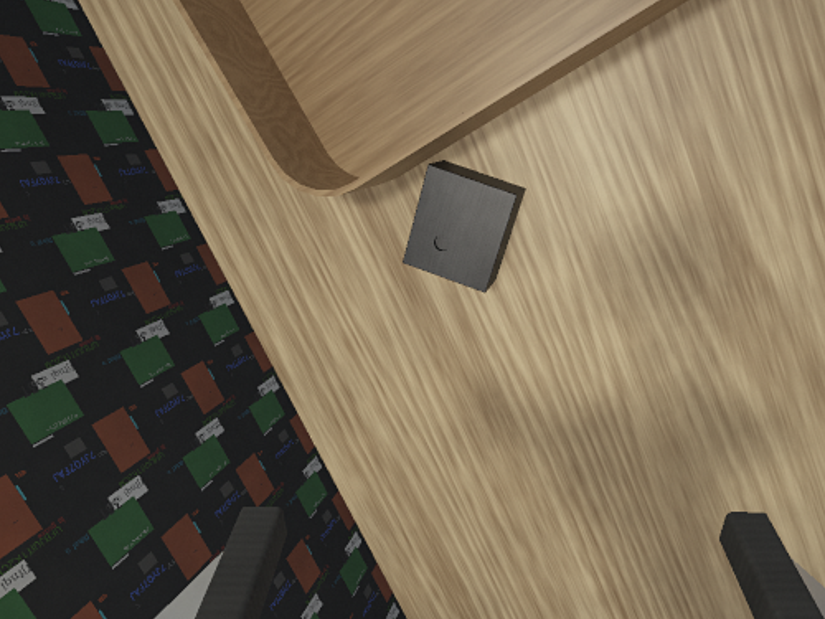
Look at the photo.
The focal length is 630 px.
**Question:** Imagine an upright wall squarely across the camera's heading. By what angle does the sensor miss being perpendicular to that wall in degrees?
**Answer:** 25°

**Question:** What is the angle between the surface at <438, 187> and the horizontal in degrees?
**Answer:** 0°

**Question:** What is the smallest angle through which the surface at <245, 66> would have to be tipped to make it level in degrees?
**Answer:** 90°

